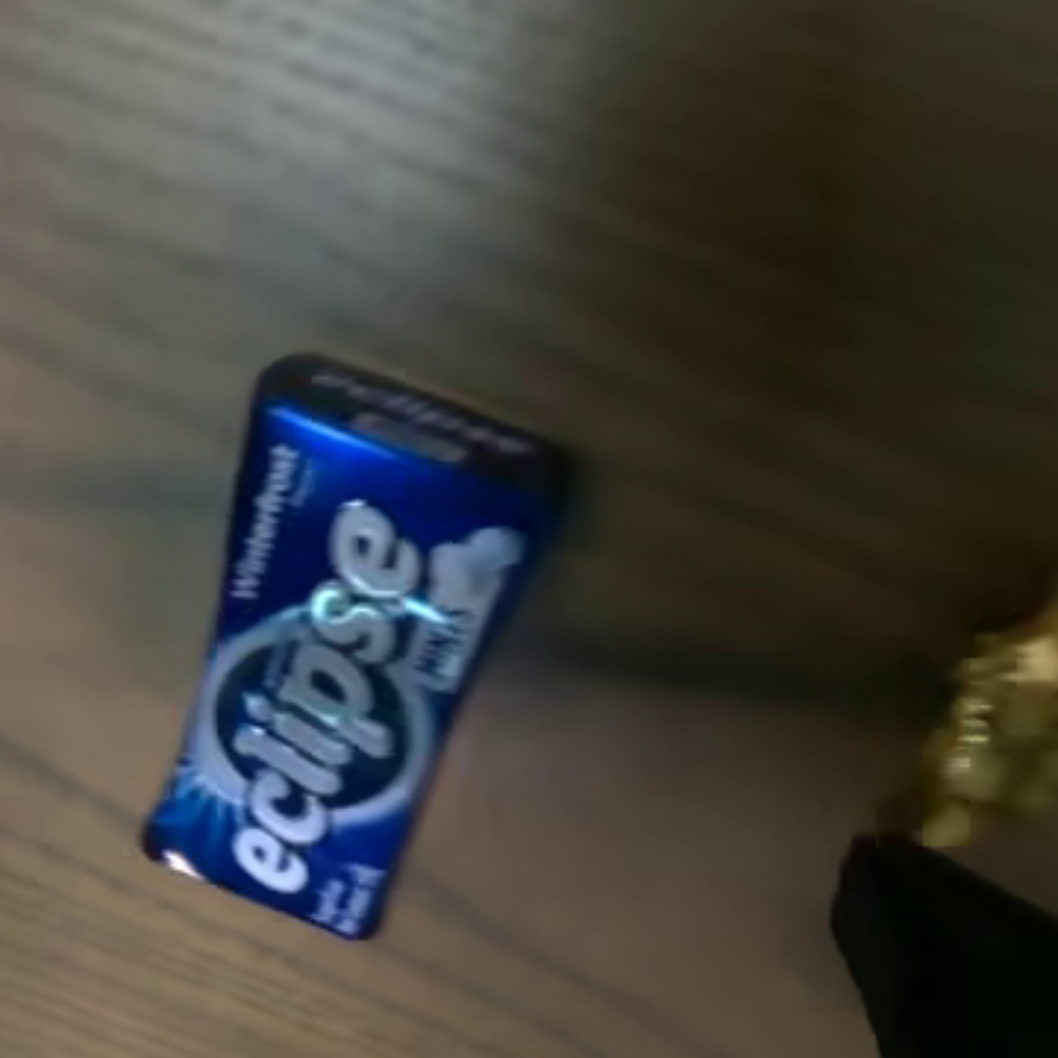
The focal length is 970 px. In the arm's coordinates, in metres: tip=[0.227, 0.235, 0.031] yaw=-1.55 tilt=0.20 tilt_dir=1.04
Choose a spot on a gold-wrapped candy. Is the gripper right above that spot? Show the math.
Gold-wrapped candy: pixel (1024, 745)
Where the gripper would land: (439, 705)
Gap right in the image ≈ 0.073 m
Gap up in the image ≈ -0.002 m
Image right, in the arm's axes = (cos(yaw), sin(yaw)) = (cos(-1.55), sin(-1.55)) = (0.021, -1.000)
Image up, in the arm's axes = (-sin(yaw), cos(yaw)) = (1.000, 0.021)
Move = gap right · image right + gap up · image up = 0.073 · (0.021, -1.000) + (-0.002) · (1.000, 0.021) = (0.000, -0.073) m
Target = tip + move = (0.227, 0.235) + (0.000, -0.073) = (0.227, 0.162) m
Distance to move = √(0.000² + (-0.073)²) = 0.073 m
Lined up (within 0.02 m)? 0.073 ≥ 0.02, so no
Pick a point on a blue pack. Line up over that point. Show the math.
Blue pack: pixel (395, 512)
Where the gripper would land: (439, 705)
Gap right in the image ≈ -0.005 m
Gap up in the image ≈ 0.026 m
Image right, in the arm's axes = (cos(yaw), sin(yaw)) = (cos(-1.55), sin(-1.55)) = (0.021, -1.000)
Image up, in the arm's axes = (-sin(yaw), cos(yaw)) = (1.000, 0.021)
Move = gap right · image right + gap up · image up = -0.005 · (0.021, -1.000) + 0.026 · (1.000, 0.021) = (0.026, 0.006) m
Target = tip + move = (0.227, 0.235) + (0.026, 0.006) = (0.253, 0.241) m
Distance to move = √(0.026² + 0.006²) = 0.027 m
Lined up before the move (within 0.02 m)? 0.027 ≥ 0.02, so no
